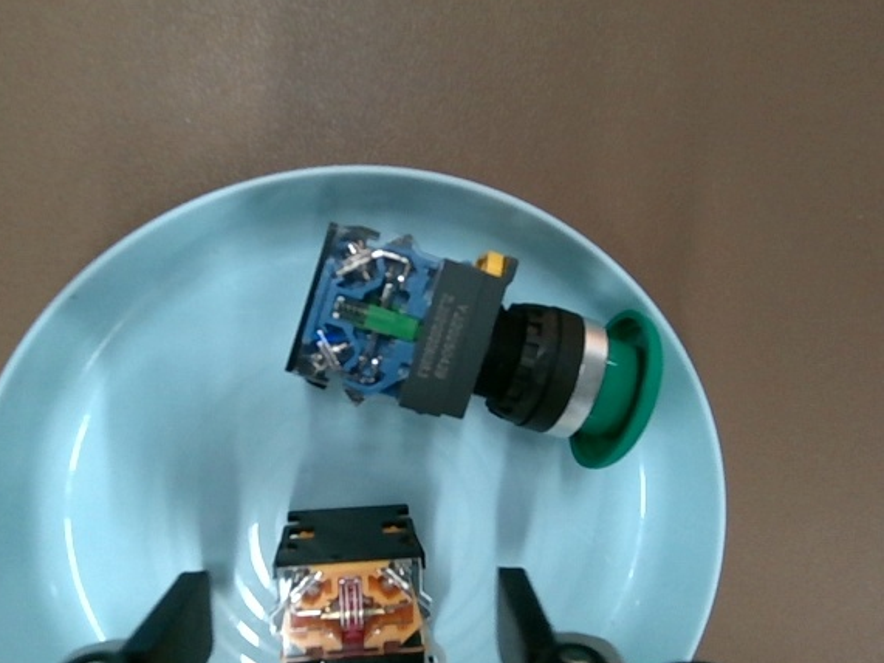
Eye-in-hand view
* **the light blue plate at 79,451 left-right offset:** left: 69 mm
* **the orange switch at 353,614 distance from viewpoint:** 135 mm
